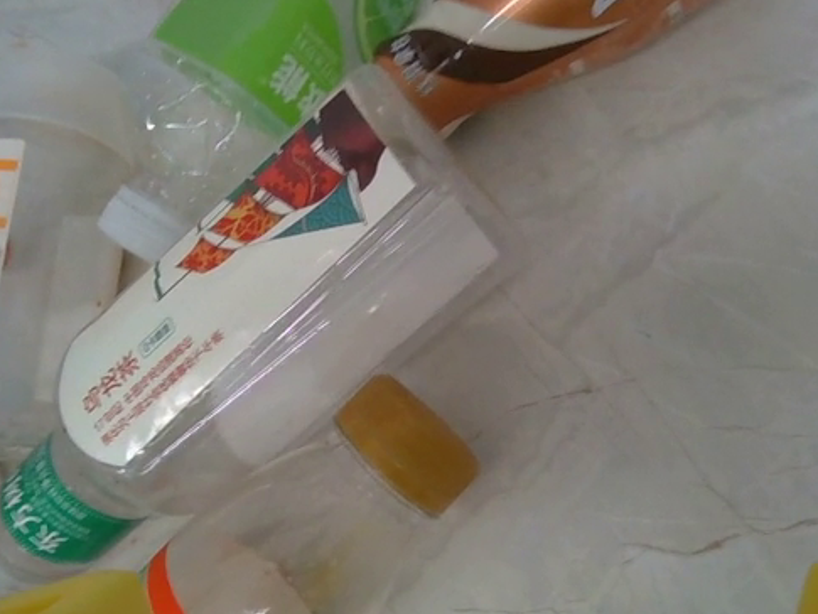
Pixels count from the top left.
Does the white-label bottle at column 280, row 307 lie within pixel columns width / 2 to width? -> no
Left or right: which direction should I push the white-label bottle at column 280, row 307 to close its gap with the photo's centre line? -> right
